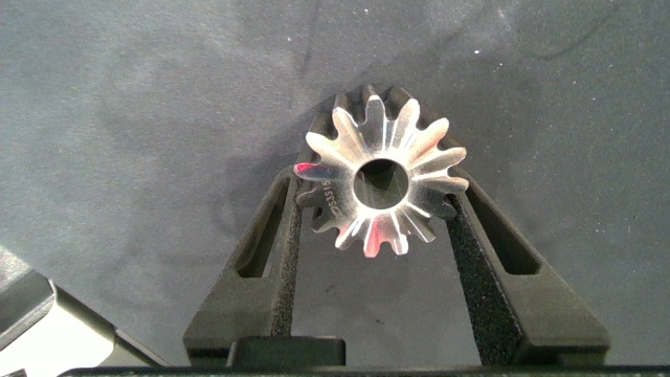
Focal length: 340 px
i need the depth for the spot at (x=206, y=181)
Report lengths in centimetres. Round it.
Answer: 14
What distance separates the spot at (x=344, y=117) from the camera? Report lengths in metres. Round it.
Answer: 0.09
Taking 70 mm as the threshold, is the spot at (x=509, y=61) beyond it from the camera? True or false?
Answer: True
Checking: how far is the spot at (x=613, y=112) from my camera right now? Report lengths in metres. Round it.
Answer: 0.12
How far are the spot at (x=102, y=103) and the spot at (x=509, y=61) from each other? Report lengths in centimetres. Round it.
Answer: 14
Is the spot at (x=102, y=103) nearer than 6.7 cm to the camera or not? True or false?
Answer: False
